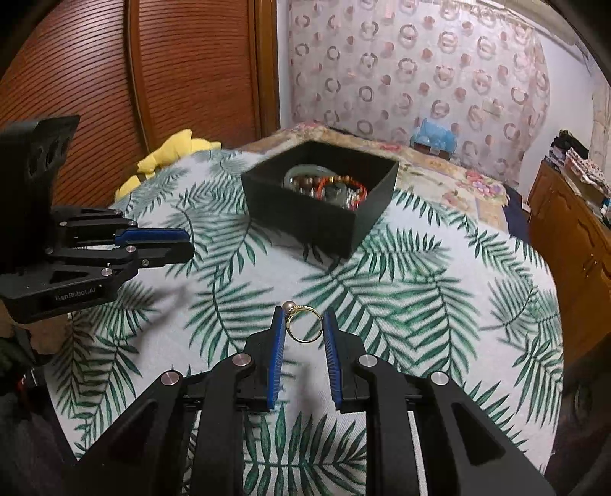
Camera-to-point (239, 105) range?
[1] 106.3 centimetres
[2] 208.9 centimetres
1
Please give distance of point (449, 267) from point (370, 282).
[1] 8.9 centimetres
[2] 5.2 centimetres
1
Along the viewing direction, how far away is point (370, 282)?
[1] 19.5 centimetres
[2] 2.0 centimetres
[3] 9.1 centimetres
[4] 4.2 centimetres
1
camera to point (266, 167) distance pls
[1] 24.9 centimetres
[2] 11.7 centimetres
1
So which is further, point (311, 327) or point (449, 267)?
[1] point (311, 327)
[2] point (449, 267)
2
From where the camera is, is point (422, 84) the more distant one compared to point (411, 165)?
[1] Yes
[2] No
1
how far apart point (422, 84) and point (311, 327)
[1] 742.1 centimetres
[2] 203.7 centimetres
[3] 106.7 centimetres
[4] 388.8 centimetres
2
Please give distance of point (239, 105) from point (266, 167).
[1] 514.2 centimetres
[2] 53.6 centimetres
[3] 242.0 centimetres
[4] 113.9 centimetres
4
